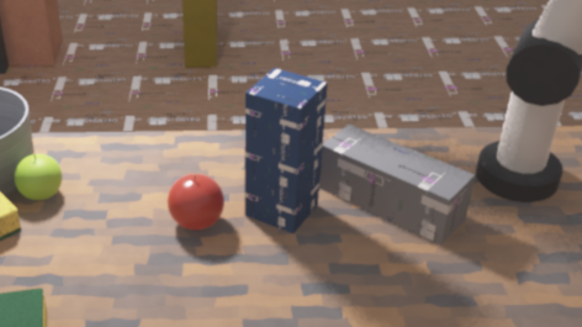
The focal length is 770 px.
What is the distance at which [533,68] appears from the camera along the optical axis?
996 mm

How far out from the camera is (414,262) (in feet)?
3.247

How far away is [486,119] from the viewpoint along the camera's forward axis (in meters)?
2.876

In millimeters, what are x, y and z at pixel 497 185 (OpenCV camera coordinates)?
(280, 30, 1098)

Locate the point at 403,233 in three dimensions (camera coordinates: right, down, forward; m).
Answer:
(0.146, 0.092, 1.033)

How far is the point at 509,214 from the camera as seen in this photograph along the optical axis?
42.44 inches

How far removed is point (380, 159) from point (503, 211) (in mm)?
186

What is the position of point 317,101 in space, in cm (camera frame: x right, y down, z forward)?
(3.2, -7.5, 95.1)

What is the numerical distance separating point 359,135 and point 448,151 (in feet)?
0.588

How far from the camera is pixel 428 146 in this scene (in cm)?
120.5

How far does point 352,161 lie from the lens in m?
1.044

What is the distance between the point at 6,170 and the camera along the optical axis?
3.417ft

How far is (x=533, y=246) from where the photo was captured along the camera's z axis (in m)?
1.026

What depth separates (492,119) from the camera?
2878mm

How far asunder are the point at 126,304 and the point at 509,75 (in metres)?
0.558
